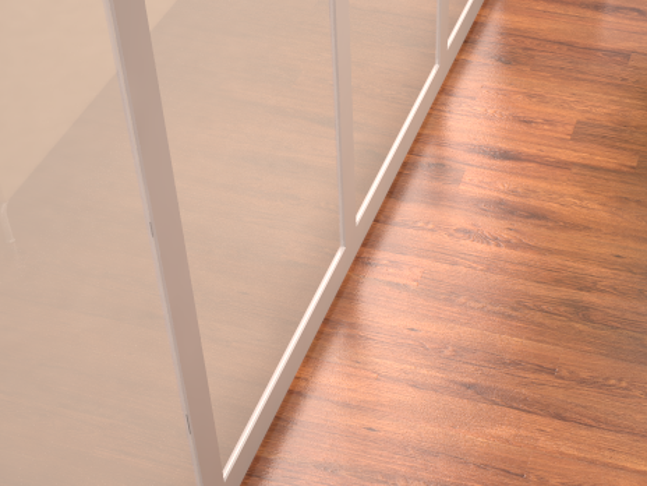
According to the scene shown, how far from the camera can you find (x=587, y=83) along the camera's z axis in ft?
14.7

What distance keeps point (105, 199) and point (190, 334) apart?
531 millimetres

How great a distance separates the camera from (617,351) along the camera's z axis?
3.45 meters

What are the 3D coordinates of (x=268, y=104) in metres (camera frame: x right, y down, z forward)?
(-0.12, -0.31, 2.84)

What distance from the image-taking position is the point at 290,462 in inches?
126

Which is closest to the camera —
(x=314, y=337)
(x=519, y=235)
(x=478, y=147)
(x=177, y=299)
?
(x=177, y=299)

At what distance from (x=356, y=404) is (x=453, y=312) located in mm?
460

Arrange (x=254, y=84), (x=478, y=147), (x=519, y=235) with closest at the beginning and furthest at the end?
(x=254, y=84)
(x=519, y=235)
(x=478, y=147)

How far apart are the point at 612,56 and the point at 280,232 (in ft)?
6.73

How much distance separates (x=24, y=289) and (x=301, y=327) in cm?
150

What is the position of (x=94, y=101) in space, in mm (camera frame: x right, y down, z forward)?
(-365, -223, 2073)

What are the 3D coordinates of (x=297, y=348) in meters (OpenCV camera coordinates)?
(-0.07, 0.29, 3.37)

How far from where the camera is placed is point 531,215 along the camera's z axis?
3.92 metres

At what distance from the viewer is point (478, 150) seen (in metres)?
4.20

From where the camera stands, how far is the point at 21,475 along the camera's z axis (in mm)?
2046

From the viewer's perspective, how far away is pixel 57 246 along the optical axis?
2.04 meters

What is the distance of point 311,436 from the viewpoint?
325cm

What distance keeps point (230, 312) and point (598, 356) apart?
1163mm

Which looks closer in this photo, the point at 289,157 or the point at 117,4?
the point at 117,4

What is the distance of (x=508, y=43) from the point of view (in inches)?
185

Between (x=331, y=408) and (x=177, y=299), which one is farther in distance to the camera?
(x=331, y=408)

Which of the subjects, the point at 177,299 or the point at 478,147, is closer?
the point at 177,299

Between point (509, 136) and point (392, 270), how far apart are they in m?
0.80
